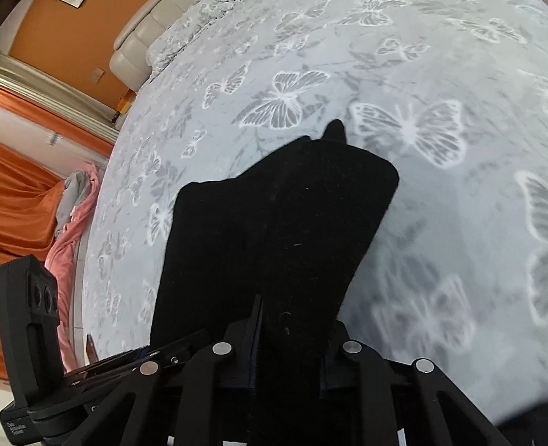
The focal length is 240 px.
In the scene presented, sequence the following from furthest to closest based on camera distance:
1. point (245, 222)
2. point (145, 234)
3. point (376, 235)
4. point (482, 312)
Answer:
point (145, 234) > point (245, 222) > point (376, 235) > point (482, 312)

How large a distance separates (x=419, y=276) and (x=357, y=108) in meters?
0.179

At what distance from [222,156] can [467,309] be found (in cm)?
33.7

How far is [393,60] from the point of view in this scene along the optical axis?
22.1 centimetres

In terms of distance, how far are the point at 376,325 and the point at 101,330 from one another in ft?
2.132

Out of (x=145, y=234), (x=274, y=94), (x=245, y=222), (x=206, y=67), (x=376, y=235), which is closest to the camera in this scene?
(x=376, y=235)

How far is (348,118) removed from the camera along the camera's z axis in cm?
22.9

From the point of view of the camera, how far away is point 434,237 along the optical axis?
149mm

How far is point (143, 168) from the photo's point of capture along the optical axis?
0.567 m

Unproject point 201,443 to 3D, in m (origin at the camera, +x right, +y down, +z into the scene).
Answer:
(-0.017, 0.048, 0.035)

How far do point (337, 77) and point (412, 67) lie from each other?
0.097 m

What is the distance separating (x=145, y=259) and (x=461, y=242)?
0.450m

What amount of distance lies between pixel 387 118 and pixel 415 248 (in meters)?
0.132

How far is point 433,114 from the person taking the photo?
0.174 meters

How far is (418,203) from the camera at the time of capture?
0.164 m

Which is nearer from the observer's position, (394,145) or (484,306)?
(484,306)

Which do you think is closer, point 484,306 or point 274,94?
point 484,306

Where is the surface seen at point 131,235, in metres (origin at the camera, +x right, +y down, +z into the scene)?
(-0.312, 0.022, 0.465)

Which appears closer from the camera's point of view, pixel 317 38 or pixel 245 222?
pixel 245 222

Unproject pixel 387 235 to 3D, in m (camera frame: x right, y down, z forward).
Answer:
(0.087, 0.008, 0.171)

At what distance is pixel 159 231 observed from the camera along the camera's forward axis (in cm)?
38.4

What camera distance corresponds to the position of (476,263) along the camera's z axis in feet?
0.404

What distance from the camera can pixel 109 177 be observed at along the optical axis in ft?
2.858
